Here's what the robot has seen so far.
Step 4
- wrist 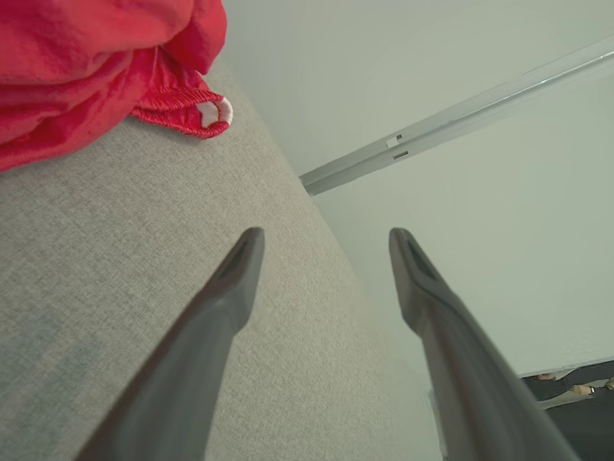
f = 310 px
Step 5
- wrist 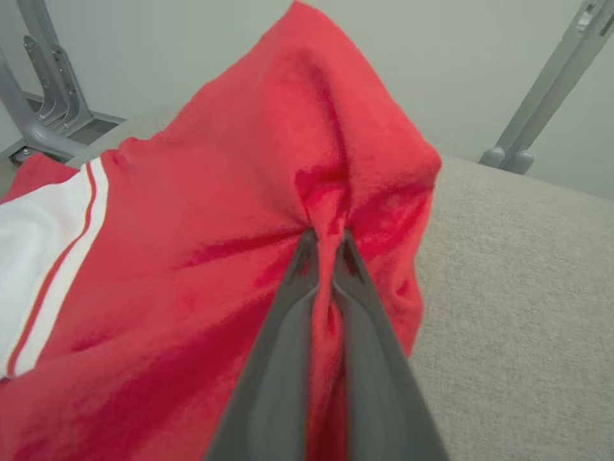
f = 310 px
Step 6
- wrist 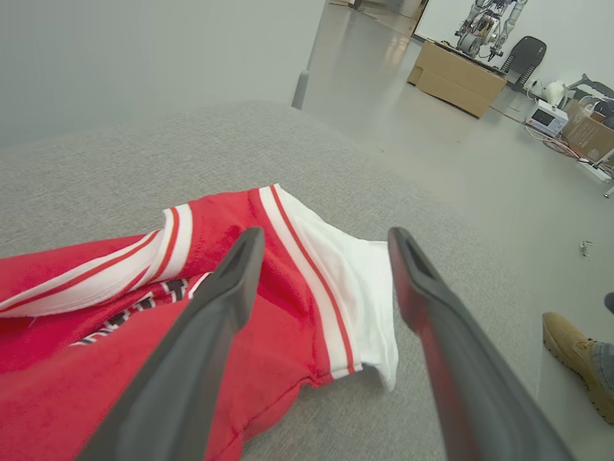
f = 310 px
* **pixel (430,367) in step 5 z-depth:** 17.6 cm
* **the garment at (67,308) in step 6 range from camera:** 15.5 cm
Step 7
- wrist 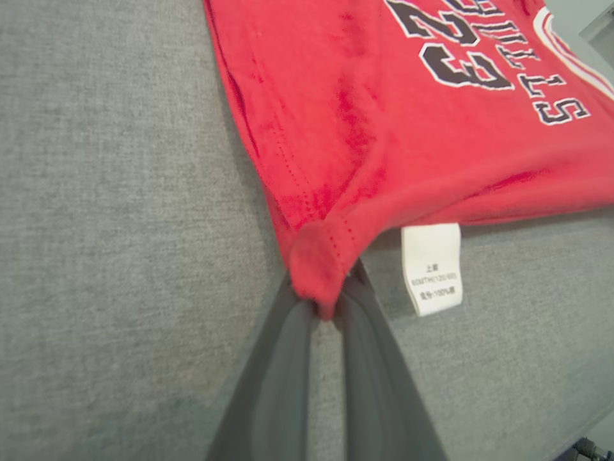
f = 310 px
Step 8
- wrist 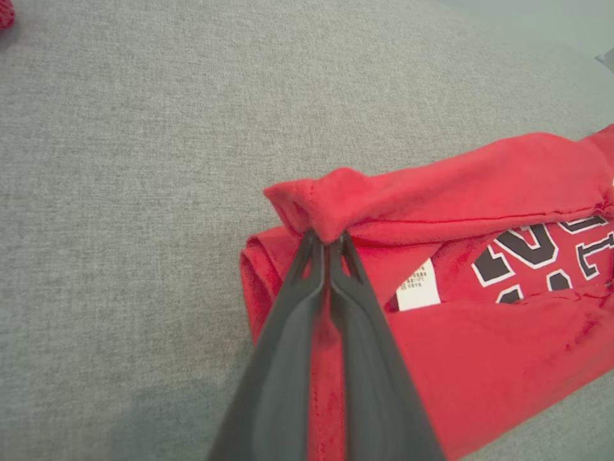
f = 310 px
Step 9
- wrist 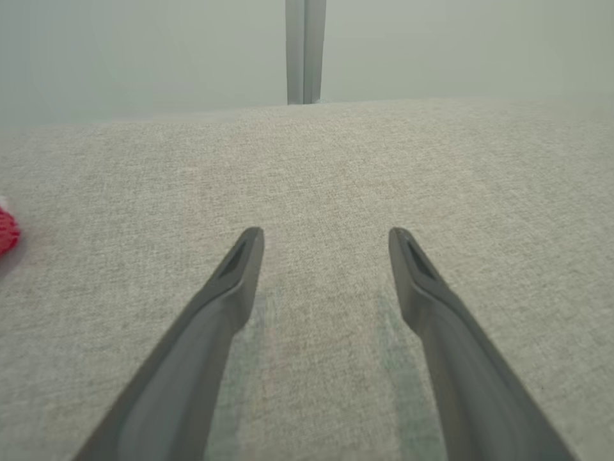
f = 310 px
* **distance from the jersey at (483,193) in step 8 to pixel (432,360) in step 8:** 9.0 cm
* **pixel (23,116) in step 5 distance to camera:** 62.8 cm
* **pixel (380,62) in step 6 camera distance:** 257.5 cm
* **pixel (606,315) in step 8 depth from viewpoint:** 19.5 cm
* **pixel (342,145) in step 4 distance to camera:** 70.4 cm
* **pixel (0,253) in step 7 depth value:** 8.7 cm
